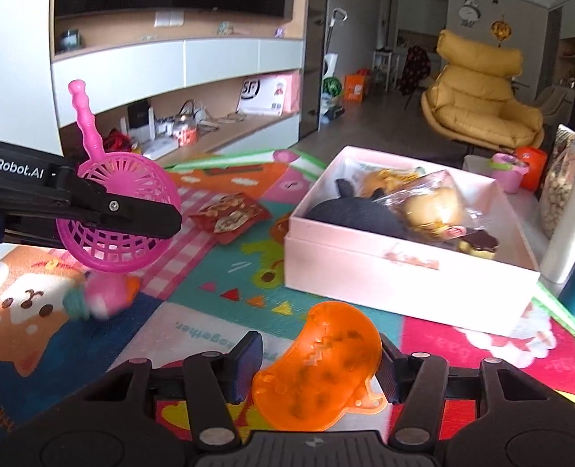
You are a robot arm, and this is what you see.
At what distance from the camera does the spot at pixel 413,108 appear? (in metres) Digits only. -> 3.72
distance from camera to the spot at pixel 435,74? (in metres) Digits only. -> 3.47
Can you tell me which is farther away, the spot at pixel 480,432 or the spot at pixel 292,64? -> spot at pixel 292,64
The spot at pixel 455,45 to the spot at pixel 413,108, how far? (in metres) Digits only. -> 1.92
